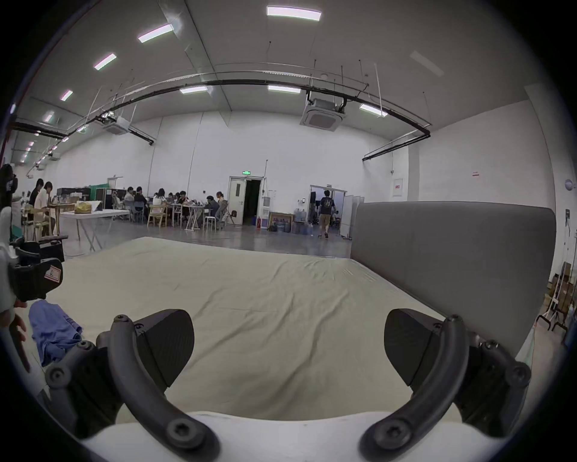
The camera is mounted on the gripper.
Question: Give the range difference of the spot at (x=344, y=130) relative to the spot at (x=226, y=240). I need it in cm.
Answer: 306

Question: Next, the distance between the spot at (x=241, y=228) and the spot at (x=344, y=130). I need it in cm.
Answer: 707

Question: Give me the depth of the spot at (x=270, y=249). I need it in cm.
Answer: 447

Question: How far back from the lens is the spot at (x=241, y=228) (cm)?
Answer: 702

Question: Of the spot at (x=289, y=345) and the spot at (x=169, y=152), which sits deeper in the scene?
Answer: spot at (x=169, y=152)

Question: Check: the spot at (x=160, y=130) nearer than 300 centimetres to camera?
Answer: no

